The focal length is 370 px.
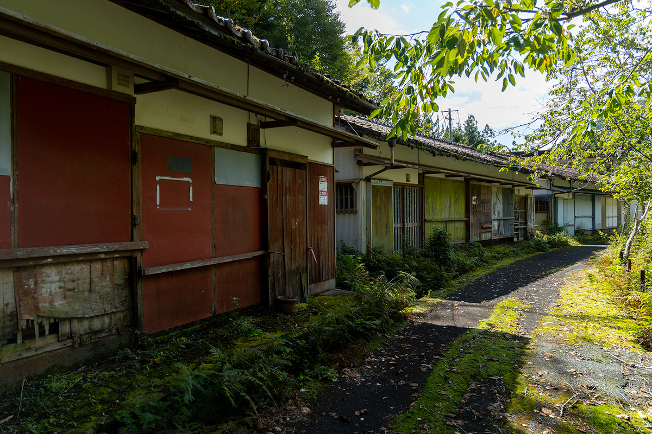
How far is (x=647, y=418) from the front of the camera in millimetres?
3438

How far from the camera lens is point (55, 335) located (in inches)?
140

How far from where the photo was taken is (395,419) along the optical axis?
135 inches

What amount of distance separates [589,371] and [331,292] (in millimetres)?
4371

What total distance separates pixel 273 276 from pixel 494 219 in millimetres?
13213

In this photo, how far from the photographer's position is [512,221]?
17.7 meters

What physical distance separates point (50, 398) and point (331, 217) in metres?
5.53

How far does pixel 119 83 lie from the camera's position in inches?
159

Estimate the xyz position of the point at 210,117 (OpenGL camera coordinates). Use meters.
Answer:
(-1.64, 1.40, -5.19)

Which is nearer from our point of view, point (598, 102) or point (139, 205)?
point (139, 205)

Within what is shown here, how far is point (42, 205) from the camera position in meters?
3.44

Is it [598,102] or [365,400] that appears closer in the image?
[365,400]

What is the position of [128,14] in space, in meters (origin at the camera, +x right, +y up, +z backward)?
(-2.21, 2.27, -4.10)

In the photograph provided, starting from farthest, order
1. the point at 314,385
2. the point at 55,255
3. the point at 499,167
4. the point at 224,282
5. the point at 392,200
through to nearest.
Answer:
1. the point at 499,167
2. the point at 392,200
3. the point at 224,282
4. the point at 314,385
5. the point at 55,255

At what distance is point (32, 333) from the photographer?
3.42m

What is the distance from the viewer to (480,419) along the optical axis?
11.2 ft

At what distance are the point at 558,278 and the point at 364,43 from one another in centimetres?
963

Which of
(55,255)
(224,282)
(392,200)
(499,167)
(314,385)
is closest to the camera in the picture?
(55,255)

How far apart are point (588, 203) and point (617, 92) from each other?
78.6 feet

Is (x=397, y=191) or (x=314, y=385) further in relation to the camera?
(x=397, y=191)

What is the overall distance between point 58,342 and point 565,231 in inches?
947

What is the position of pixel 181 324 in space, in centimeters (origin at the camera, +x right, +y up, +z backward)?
(-187, -138, -472)

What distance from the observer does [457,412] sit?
355 cm
